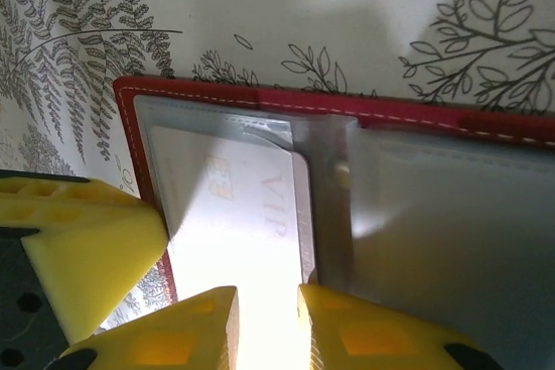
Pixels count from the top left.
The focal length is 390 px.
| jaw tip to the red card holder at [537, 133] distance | 6.6 centimeters |
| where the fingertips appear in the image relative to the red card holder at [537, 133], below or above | below |
